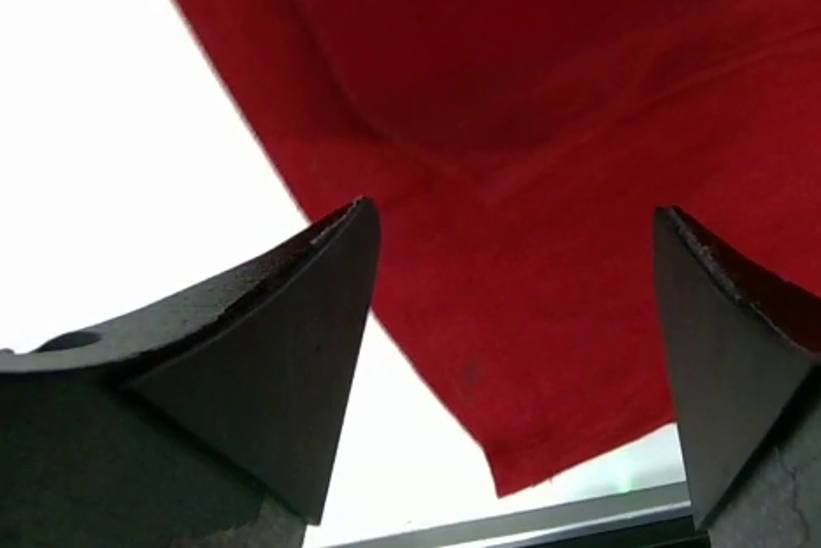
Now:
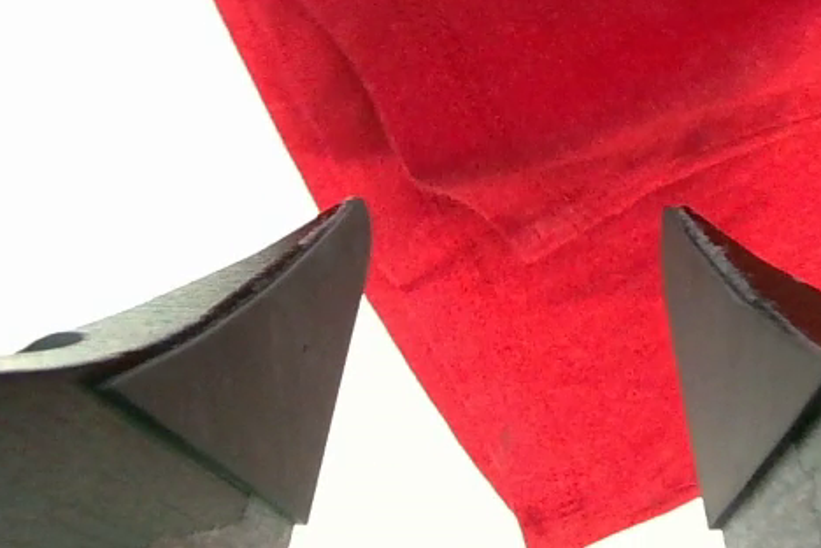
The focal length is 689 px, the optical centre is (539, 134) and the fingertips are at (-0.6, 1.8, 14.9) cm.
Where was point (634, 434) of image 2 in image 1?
[601, 367]
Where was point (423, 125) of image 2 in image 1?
[382, 72]
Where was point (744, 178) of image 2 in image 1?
[717, 102]
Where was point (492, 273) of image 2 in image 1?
[452, 208]
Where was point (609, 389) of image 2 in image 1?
[577, 323]
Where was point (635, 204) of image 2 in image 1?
[605, 132]
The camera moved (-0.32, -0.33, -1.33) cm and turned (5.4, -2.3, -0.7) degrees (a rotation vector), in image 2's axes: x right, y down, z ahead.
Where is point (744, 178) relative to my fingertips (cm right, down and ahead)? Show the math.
Same point in image 1: (717, 102)
Lens distortion: small
Corrected for the turn = (717, 102) rotated by (-5.4, 2.3, 0.7) degrees = (747, 169)
Shift in y = 169 - 178 = -9 px, too small to triangulate
Estimated depth: about 19.1 cm
Right of the camera = (x - centre x) * depth / focal length = (744 - 539) * 19.1 / 689 = 5.7 cm
Down from the camera = (y - centre y) * depth / focal length = (178 - 134) * 19.1 / 689 = 1.2 cm
Offset = (right, down, depth) - fingertips = (5.7, 1.2, 19.1) - (-0.6, 1.8, 14.9) = (6.3, -0.6, 4.2) cm
Between the fingers? no
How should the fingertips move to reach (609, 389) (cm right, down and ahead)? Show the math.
Same point in image 1: (577, 323)
Lens distortion: small
Corrected for the turn = (577, 323) rotated by (-5.4, 2.3, 0.7) degrees = (604, 396)
Shift in y = 396 - 389 = 7 px, too small to triangulate
Estimated depth: about 22.8 cm
Right of the camera = (x - centre x) * depth / focal length = (609 - 539) * 22.8 / 689 = 2.3 cm
Down from the camera = (y - centre y) * depth / focal length = (389 - 134) * 22.8 / 689 = 8.4 cm
Offset = (right, down, depth) - fingertips = (2.3, 8.4, 22.8) - (-0.6, 1.8, 14.9) = (2.9, 6.6, 7.9) cm
Between the fingers? no
